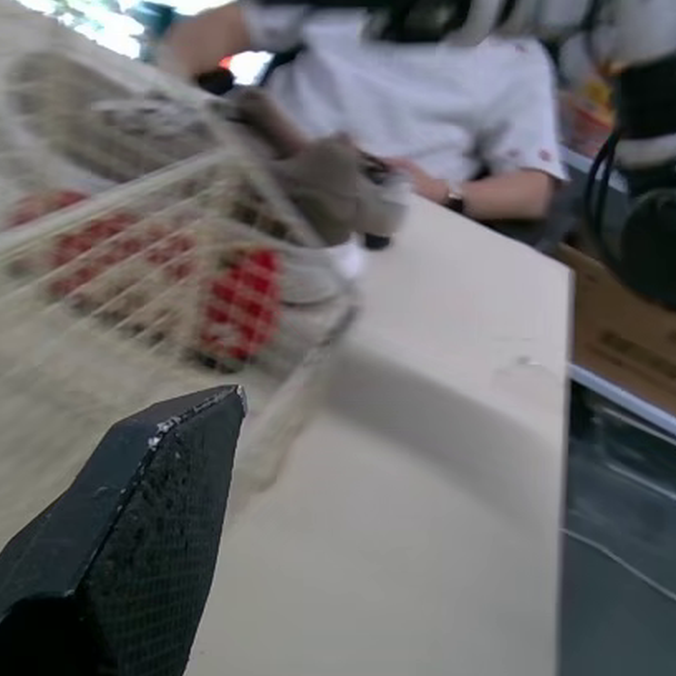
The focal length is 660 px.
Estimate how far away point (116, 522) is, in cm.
6.2
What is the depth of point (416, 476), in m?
0.363
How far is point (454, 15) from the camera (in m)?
0.300
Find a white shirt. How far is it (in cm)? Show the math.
Location: (463, 111)
Edge pixels: (273, 76), (556, 120)
Span in the image = sqrt((556 - 273)**2 + (120 - 76)**2) = 286 px
Actual span ~ 46.2 cm
Depth = focal length * actual span / span in the image = 660 * 46.2 / 286 = 106.6 cm
